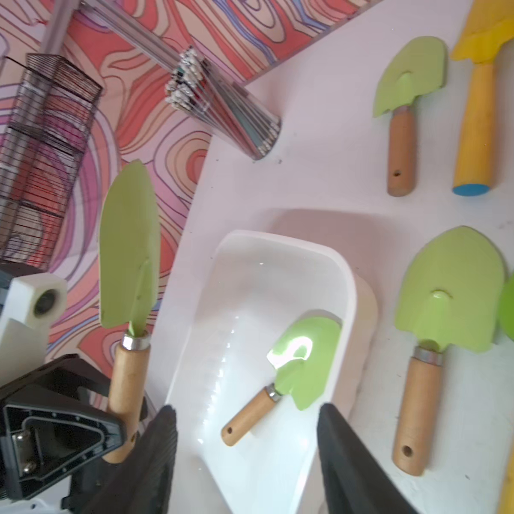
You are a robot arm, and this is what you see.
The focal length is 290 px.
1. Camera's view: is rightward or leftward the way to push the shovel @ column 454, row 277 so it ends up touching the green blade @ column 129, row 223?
Leftward
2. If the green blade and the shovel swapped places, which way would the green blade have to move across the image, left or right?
Right
